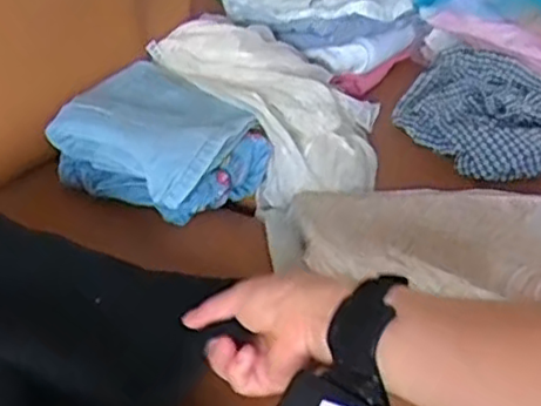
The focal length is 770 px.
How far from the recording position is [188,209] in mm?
740

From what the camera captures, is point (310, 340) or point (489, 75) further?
point (489, 75)

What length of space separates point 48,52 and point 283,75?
0.846ft

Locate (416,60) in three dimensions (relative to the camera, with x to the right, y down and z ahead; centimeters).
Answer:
(19.5, -19.1, 104.1)

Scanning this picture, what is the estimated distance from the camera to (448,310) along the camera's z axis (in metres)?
0.432

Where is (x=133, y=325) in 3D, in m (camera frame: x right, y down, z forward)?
(-0.104, 0.093, 0.583)

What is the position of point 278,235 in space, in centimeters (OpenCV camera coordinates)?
(0.8, 3.1, 73.6)

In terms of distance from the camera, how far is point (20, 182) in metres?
0.829

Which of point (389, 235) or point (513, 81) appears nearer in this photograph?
point (389, 235)

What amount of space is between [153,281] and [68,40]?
14.10 inches

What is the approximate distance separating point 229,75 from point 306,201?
195mm

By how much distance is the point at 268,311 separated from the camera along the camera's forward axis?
1.609 ft

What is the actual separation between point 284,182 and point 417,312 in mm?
359

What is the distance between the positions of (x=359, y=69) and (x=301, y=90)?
17.7 centimetres

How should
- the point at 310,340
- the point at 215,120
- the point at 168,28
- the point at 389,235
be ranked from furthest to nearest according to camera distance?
the point at 168,28 > the point at 215,120 > the point at 389,235 > the point at 310,340

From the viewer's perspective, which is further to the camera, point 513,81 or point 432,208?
point 513,81

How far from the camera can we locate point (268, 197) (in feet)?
2.564

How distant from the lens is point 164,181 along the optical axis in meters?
0.682

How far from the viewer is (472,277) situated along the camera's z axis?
2.216ft

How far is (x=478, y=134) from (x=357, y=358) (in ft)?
1.369

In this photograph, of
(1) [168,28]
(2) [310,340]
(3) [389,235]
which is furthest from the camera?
(1) [168,28]

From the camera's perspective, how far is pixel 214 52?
89.2cm

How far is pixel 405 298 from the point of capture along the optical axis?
44.9 centimetres
